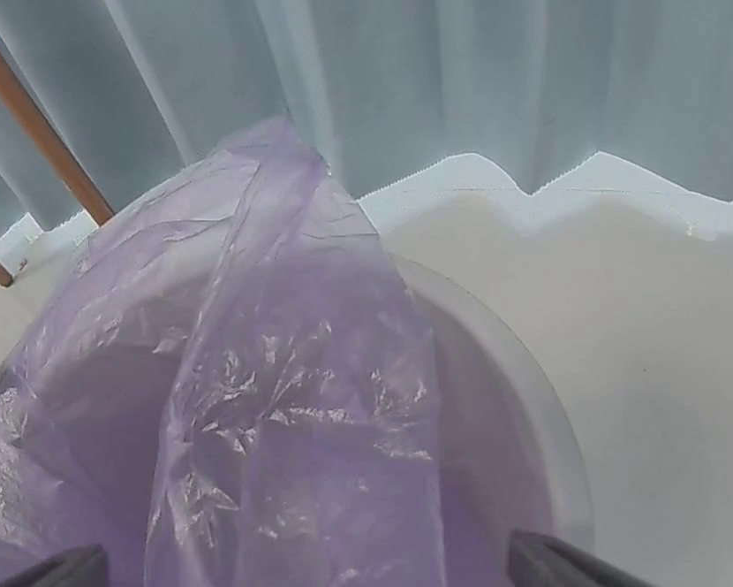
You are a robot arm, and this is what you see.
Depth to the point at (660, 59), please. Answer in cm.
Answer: Roughly 40.3 centimeters from the viewpoint.
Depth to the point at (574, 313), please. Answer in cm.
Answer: Roughly 43.1 centimeters from the viewpoint.
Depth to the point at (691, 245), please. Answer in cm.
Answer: Roughly 45.3 centimeters from the viewpoint.
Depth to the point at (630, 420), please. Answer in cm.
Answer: Roughly 35.3 centimeters from the viewpoint.
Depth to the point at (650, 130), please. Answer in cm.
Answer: Roughly 46.6 centimeters from the viewpoint.
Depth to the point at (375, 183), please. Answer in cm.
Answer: Roughly 53.7 centimeters from the viewpoint.
